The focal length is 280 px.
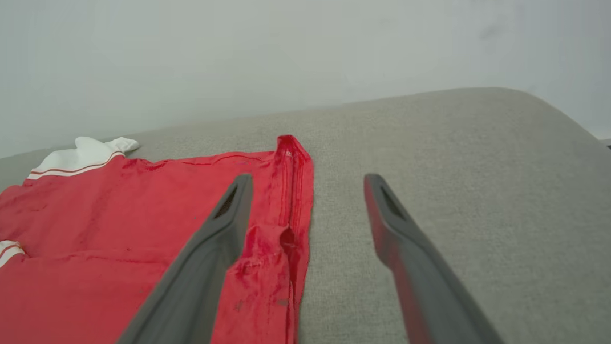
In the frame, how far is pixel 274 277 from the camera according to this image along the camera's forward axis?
0.208 m

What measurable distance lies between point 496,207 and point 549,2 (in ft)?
1.662

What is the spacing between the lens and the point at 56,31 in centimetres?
53.4

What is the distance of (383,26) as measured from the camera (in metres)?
0.521

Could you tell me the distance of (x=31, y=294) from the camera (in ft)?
0.791

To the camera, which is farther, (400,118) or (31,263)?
(400,118)

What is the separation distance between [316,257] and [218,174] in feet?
0.542

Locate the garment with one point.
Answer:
(112, 238)

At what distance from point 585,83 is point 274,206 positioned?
2.420 ft

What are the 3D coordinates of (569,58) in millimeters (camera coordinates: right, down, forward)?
(540, -232, 544)

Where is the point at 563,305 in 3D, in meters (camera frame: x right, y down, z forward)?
(0.171, 0.088, 0.179)

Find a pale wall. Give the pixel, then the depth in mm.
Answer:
(225, 32), 533 mm

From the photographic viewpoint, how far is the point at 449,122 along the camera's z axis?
1.133 feet

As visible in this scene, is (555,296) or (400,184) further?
(400,184)

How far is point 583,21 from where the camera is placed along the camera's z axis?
501 mm

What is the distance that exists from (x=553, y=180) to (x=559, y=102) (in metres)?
0.509

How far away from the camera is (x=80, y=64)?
0.578 m

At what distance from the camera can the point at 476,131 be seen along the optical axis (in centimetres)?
32.5

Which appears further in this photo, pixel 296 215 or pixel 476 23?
pixel 476 23
